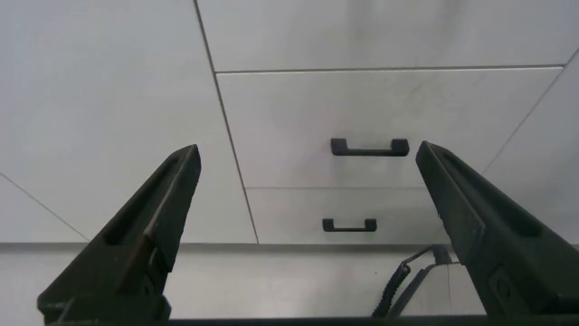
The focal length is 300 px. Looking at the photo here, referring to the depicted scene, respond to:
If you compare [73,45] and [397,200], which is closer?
[73,45]

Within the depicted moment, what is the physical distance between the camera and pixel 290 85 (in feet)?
1.110

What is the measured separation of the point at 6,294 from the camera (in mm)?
762

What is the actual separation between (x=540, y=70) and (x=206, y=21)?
361 mm

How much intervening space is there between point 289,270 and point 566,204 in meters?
0.585

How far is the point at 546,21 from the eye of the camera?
10.99 inches

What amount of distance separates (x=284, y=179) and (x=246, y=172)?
2.48 inches

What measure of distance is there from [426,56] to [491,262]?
0.281m

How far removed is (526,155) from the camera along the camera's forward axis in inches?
16.81

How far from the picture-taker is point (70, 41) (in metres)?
0.295

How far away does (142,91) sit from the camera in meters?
0.344

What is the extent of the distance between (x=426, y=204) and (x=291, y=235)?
28.2 centimetres

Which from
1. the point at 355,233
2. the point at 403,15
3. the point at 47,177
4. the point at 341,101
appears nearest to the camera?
the point at 403,15

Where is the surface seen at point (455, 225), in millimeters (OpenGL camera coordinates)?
(58, -20, -101)

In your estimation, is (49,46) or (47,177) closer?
(49,46)

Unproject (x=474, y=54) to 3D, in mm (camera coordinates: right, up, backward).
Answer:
(196, 118, -307)

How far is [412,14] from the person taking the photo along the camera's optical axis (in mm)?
275

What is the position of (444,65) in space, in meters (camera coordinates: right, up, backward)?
(0.170, 0.109, -0.318)

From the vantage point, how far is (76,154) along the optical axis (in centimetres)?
43.4

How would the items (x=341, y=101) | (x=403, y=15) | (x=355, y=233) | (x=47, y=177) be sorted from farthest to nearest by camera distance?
(x=355, y=233)
(x=47, y=177)
(x=341, y=101)
(x=403, y=15)

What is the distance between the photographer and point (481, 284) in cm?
8.8

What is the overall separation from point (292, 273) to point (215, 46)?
606 mm

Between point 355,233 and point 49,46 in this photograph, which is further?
point 355,233
